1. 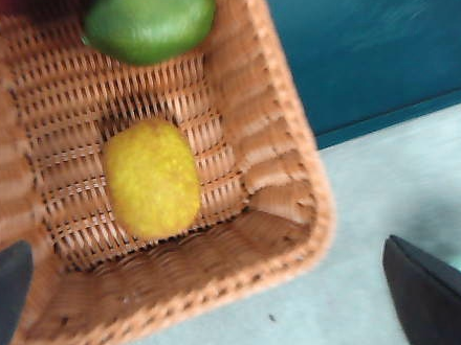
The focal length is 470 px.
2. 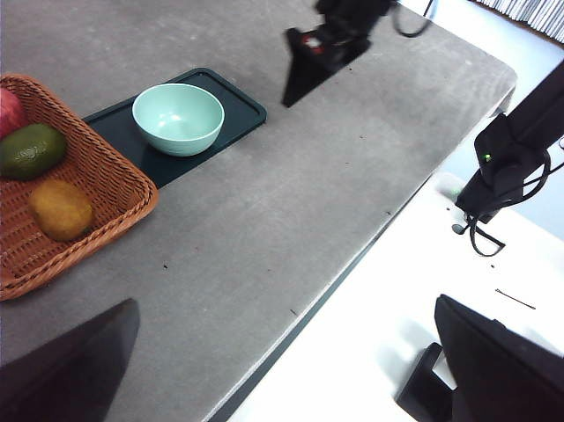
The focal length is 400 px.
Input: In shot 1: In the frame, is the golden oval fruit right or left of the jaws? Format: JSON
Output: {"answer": "left"}
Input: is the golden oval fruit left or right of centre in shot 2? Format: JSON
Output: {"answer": "left"}
